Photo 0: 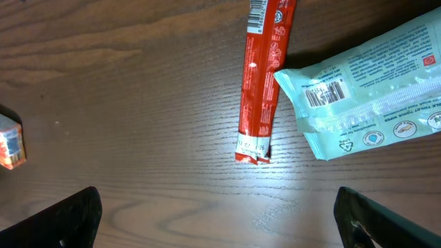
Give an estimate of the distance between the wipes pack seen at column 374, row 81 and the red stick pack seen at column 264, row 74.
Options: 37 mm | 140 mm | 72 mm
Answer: 72 mm
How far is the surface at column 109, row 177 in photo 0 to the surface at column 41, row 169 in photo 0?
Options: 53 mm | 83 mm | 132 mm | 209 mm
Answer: 132 mm
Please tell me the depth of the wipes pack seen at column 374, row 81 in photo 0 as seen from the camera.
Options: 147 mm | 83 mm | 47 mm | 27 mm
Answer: 147 mm
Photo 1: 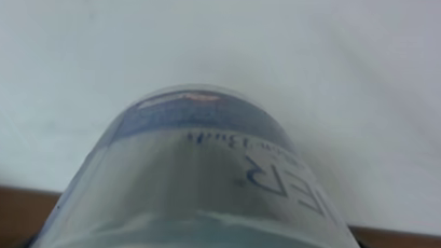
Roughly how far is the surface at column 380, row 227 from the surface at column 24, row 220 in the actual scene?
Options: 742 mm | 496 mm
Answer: 496 mm
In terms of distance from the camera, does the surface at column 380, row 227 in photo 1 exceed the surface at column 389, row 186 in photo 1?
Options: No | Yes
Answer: Yes
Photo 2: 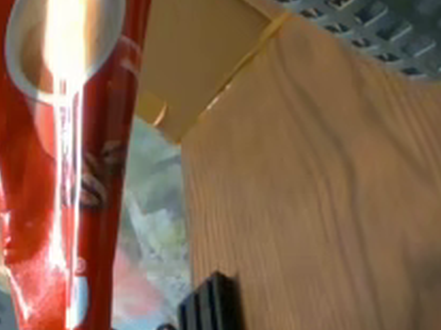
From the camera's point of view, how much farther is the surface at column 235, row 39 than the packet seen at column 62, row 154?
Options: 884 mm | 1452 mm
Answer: 884 mm
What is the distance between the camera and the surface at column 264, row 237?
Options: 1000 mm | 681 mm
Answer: 681 mm
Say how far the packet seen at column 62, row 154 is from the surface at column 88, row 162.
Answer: 4 mm.
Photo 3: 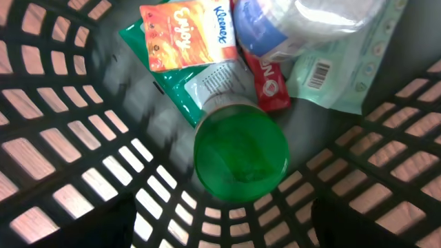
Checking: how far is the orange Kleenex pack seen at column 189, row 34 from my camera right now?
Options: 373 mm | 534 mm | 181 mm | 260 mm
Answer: 181 mm
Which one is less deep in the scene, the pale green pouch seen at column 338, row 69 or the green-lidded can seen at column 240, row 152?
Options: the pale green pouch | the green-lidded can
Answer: the green-lidded can
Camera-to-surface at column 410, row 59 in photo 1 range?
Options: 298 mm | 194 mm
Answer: 298 mm
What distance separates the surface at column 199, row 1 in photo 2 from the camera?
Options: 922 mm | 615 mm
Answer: 922 mm
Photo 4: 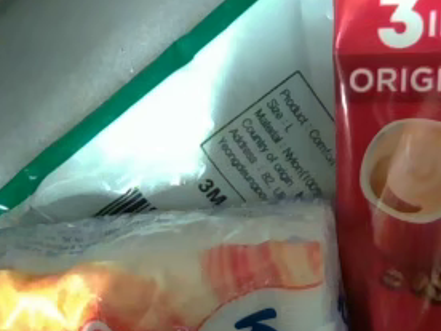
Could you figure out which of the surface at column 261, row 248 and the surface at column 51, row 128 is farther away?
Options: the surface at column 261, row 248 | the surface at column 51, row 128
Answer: the surface at column 51, row 128
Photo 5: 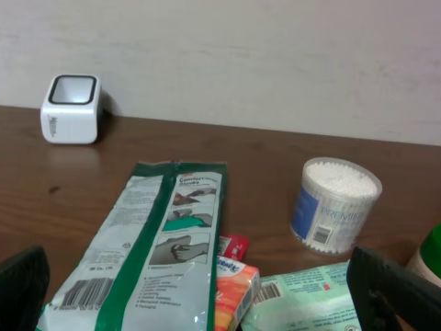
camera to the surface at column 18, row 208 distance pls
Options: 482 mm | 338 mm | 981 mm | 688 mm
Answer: 338 mm
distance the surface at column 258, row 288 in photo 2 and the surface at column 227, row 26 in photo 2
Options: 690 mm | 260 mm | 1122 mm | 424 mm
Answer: 424 mm
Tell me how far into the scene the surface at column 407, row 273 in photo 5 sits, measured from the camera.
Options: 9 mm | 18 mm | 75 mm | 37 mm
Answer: 75 mm
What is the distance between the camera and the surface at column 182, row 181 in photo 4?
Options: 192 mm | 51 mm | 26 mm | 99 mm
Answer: 99 mm
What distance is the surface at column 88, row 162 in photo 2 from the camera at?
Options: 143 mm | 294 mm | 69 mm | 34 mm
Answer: 69 mm
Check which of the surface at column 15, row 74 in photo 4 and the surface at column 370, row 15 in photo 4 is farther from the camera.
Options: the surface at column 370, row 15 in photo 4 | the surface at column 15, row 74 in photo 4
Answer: the surface at column 15, row 74 in photo 4
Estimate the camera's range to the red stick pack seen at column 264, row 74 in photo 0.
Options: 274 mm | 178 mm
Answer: 178 mm
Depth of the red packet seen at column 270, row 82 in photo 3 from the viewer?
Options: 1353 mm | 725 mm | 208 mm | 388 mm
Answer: 208 mm
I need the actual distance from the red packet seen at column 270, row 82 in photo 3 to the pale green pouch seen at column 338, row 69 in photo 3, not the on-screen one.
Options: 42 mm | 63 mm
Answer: 63 mm
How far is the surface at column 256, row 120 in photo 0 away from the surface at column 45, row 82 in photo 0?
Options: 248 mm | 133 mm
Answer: 248 mm
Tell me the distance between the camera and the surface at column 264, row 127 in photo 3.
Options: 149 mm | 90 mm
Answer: 149 mm
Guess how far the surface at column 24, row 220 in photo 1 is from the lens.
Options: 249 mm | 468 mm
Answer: 468 mm
